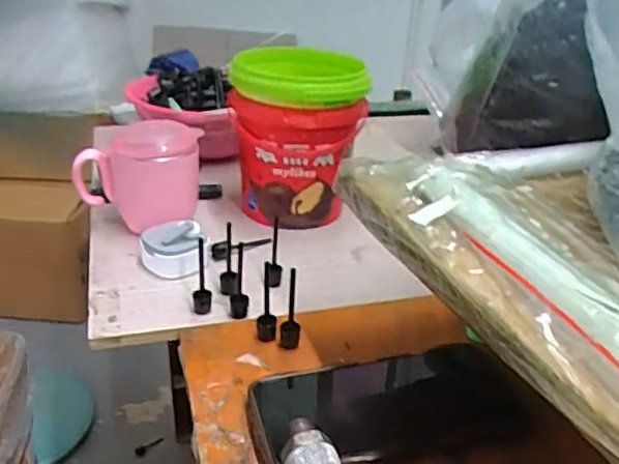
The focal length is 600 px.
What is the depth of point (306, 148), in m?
0.55
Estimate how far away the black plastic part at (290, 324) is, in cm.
42.4
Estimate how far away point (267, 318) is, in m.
0.42
